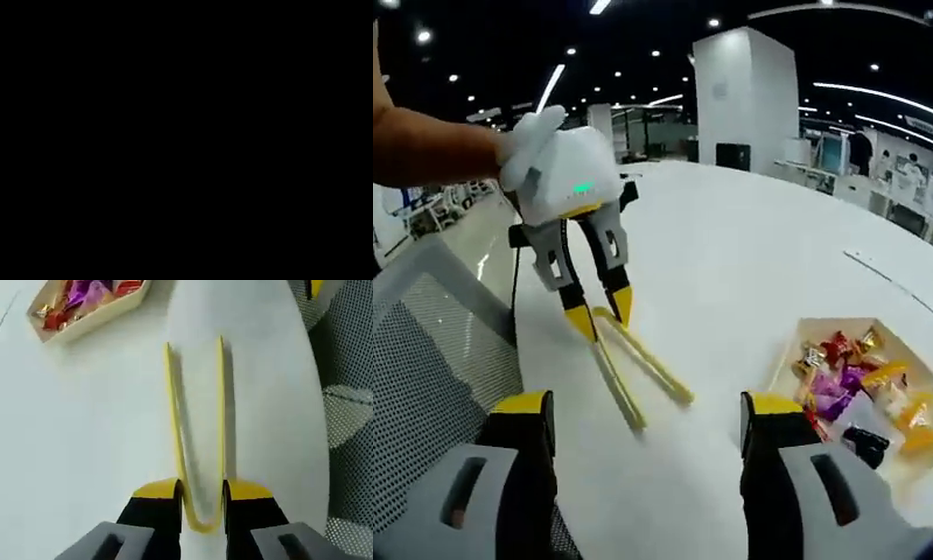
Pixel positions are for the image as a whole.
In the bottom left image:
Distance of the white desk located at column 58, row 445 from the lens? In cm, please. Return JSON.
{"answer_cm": 15.8}
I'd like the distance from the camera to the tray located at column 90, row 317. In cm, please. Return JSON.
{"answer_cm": 14.3}
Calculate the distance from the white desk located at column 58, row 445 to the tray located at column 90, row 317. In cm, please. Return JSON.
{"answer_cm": 12.6}
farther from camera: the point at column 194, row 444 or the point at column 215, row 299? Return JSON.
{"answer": "point at column 215, row 299"}
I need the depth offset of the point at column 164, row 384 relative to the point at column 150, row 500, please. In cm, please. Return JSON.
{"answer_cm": 6.7}
